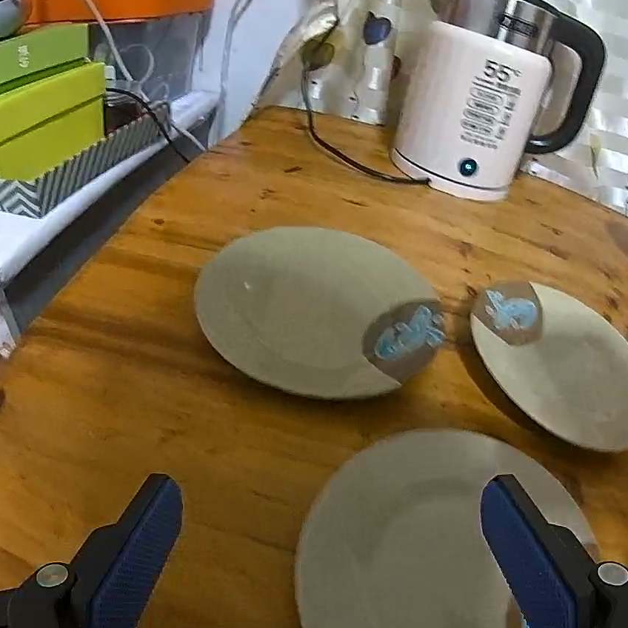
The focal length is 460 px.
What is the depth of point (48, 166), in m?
0.339
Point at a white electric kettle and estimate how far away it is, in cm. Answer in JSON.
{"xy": [492, 42], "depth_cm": 33.3}
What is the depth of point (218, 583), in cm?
16.7
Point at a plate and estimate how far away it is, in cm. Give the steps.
Position in the image: (320, 313)
Endpoints: (194, 297), (444, 328)
Size in pixels = √((444 − 194)² + (328 − 297)²) = 252 px
True size ≈ 14.8 cm
Depth = focal length × true size ÷ size in pixels = 460 × 14.8 ÷ 252 = 27.0 cm
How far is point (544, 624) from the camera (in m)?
0.071
